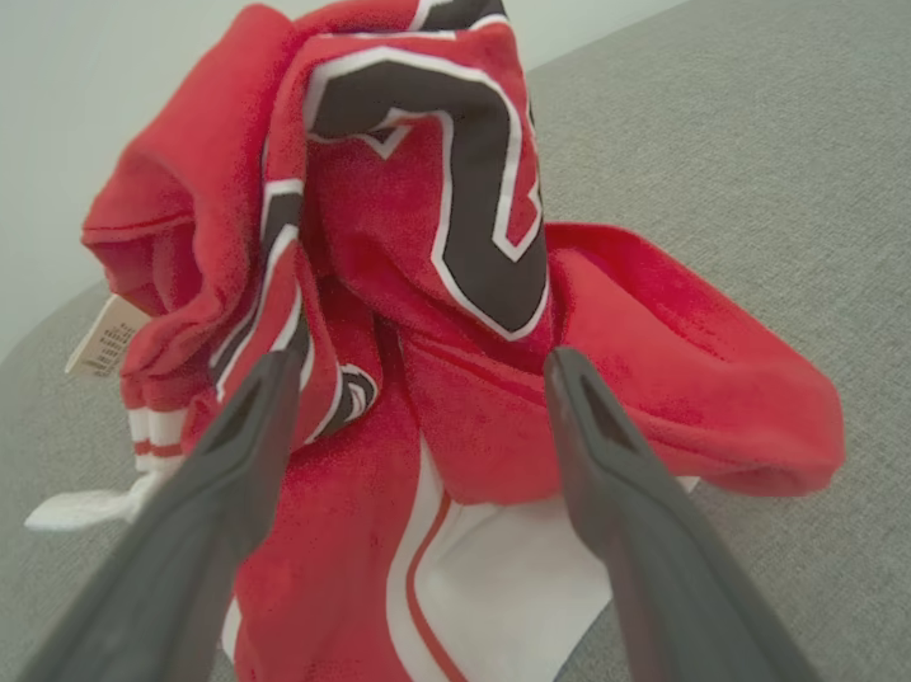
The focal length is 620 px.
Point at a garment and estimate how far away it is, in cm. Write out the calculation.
Position in the image: (318, 222)
Edge pixels: (167, 106), (599, 608)
Apparent span = sqrt((599 - 167)**2 + (608 - 106)**2) = 662 px
Physical span ~ 14.4 cm
Distance = focal length * physical span / apparent span = 620 * 14.4 / 662 = 13.5 cm
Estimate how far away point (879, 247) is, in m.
0.209
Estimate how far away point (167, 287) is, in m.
0.120
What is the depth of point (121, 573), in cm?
6.7
